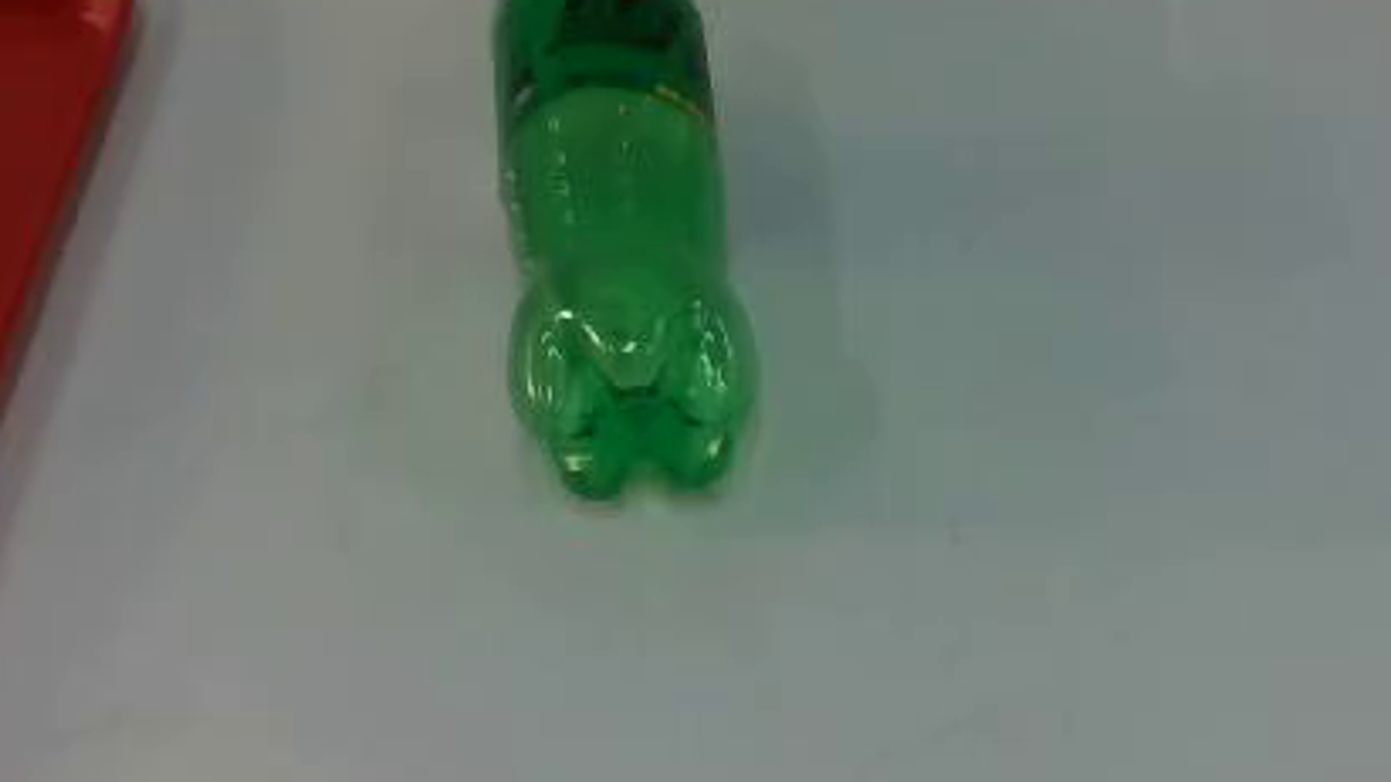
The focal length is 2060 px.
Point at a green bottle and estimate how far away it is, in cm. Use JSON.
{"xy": [627, 330], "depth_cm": 49.7}
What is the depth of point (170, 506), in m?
0.52
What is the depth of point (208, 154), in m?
0.61
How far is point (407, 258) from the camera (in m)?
0.58
